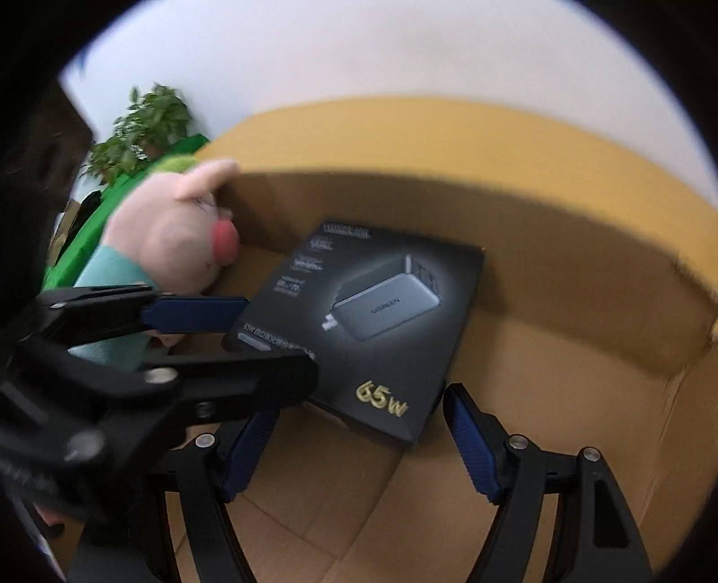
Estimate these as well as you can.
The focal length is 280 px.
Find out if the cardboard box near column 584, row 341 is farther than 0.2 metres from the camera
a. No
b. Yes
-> a. No
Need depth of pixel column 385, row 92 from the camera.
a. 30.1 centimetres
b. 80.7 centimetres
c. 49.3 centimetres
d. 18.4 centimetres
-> c. 49.3 centimetres
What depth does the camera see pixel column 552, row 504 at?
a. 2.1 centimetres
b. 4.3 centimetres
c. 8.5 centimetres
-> c. 8.5 centimetres
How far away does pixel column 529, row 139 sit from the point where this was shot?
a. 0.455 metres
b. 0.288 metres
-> b. 0.288 metres
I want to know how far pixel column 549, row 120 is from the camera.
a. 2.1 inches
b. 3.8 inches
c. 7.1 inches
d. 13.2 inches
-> d. 13.2 inches
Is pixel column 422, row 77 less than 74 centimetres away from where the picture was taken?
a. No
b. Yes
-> b. Yes
